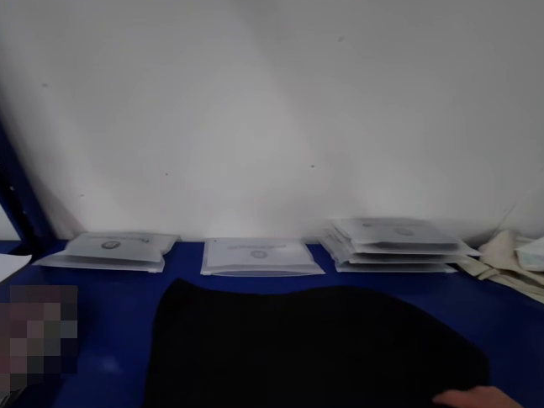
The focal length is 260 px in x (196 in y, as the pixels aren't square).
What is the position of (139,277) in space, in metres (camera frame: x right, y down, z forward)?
(-0.201, 0.148, 0.365)

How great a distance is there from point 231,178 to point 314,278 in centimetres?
25.9

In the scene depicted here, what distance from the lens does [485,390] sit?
20.8 centimetres

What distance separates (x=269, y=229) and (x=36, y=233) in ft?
1.498

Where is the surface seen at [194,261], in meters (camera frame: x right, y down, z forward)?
(-0.132, 0.129, 0.427)

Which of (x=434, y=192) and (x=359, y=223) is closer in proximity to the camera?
(x=359, y=223)

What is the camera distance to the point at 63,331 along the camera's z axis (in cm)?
27.7

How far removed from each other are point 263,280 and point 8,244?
1.665 feet

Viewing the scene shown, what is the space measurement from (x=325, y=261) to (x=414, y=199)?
247mm

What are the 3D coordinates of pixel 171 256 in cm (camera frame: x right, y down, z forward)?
(-17.4, 12.1, 43.1)

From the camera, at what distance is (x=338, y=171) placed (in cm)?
49.6

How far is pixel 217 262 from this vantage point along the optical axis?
0.431m

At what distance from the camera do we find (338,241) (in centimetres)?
50.5

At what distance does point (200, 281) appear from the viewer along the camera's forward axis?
14.54 inches

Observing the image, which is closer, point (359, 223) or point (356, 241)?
point (356, 241)

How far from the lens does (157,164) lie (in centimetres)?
43.3

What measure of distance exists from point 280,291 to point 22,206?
496 millimetres

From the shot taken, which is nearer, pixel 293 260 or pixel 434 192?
pixel 293 260

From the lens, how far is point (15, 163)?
393mm

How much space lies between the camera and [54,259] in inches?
14.58

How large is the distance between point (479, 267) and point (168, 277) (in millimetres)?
521
